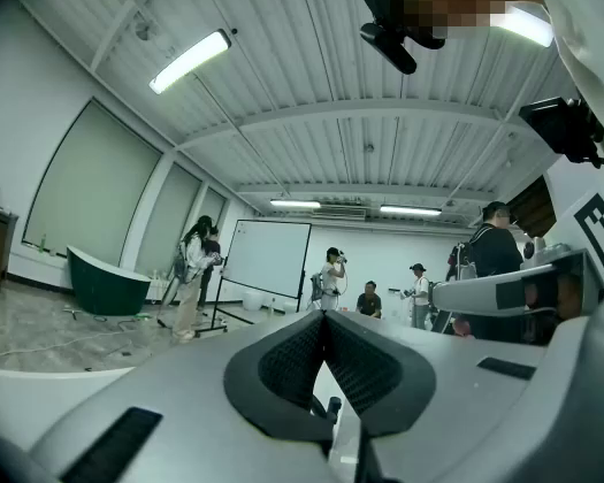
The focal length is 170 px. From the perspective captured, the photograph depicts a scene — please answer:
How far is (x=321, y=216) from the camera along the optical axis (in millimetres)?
5568

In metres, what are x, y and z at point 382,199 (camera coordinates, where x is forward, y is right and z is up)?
(4.429, 2.241, 1.169)

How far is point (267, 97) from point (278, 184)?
2.36 m

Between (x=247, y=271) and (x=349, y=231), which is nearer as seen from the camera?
(x=247, y=271)

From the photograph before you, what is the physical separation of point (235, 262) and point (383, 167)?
3.57 metres

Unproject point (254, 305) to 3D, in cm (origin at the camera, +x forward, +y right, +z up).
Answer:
(472.0, -132.9, -178.3)

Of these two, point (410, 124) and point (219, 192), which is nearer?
point (410, 124)

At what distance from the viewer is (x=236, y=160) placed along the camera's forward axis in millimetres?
3816

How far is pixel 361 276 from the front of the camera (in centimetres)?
520.5

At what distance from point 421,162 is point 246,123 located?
349.7 cm

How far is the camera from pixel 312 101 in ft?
7.26

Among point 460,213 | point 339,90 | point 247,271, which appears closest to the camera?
point 339,90

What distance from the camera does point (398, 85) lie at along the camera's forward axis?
1.58 metres

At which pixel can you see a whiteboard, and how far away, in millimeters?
(268,259), 2774 millimeters

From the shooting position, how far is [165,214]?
3375mm

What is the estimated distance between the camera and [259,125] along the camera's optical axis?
2561 mm

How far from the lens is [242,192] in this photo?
189.21 inches

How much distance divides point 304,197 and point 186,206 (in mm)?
3198
